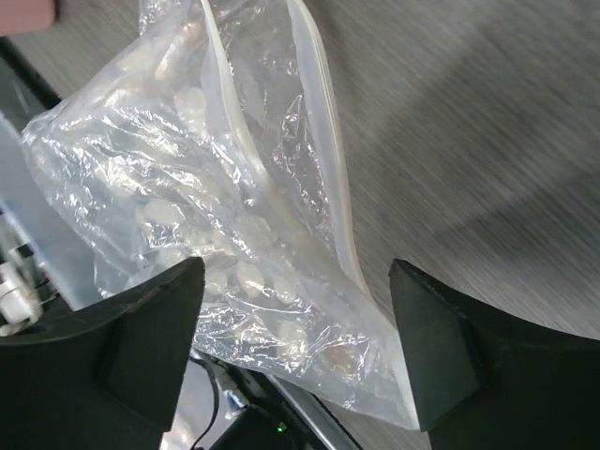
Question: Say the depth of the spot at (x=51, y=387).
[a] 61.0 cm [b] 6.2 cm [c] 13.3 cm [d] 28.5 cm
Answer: [b] 6.2 cm

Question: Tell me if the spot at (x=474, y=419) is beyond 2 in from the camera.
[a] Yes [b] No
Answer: [a] Yes

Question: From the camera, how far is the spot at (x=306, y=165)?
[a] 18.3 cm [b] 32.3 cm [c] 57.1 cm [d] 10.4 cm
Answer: [a] 18.3 cm

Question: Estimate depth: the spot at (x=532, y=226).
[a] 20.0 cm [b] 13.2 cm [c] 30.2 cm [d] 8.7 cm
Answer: [b] 13.2 cm

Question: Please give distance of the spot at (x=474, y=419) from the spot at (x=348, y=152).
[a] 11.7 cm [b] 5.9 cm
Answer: [a] 11.7 cm

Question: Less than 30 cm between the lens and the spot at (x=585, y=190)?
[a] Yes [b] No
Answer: [a] Yes

